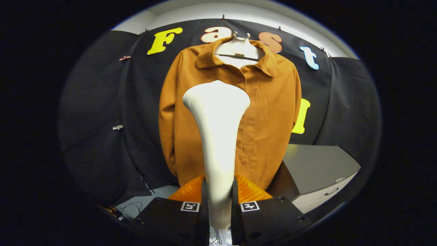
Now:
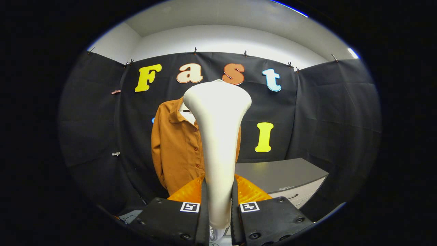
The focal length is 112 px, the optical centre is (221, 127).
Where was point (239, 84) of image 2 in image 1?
[277, 53]
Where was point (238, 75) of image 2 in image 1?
[275, 43]
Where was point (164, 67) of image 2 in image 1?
[185, 30]
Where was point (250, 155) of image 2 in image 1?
hidden
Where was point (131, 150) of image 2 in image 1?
[136, 122]
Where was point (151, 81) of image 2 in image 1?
[168, 42]
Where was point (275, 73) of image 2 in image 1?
[312, 52]
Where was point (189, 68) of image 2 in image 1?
[216, 30]
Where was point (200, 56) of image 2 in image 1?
[229, 22]
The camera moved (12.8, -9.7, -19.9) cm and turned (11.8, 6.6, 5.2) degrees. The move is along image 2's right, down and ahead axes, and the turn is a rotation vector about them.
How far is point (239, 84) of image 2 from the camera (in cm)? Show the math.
Same point in image 1: (277, 53)
Lens distortion: too large to triangulate
Depth ≈ 93.7 cm
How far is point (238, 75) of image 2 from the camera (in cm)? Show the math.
Same point in image 1: (275, 43)
Lens distortion: too large to triangulate
Depth ≈ 92.3 cm
